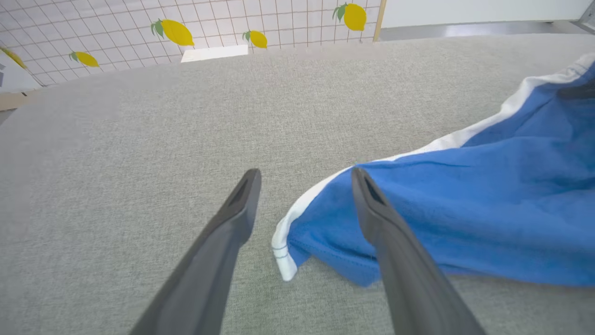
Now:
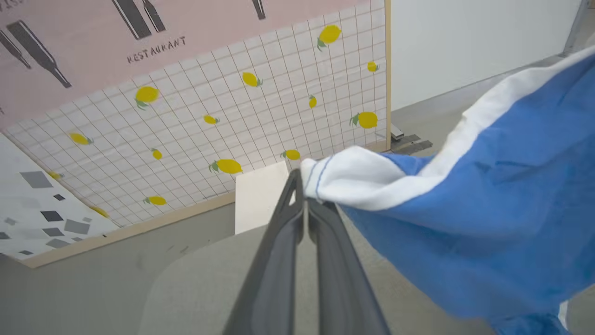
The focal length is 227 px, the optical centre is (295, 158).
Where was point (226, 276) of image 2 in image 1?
[104, 90]
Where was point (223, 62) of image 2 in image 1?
out of view
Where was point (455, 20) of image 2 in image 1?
out of view
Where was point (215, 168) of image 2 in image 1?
[160, 31]
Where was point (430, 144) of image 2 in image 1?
hidden
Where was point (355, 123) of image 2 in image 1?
[339, 17]
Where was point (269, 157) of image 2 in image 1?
[229, 34]
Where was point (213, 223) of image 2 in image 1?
hidden
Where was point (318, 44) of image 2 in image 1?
out of view
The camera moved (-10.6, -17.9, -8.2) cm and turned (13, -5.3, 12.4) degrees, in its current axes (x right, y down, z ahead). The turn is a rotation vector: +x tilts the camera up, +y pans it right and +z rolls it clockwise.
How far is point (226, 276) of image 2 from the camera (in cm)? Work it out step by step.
Same point in image 1: (104, 90)
Lens distortion: too large to triangulate
Depth ≈ 40.1 cm
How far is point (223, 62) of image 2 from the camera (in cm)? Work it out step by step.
Same point in image 1: out of view, so can't triangulate
Depth ≈ 67.3 cm
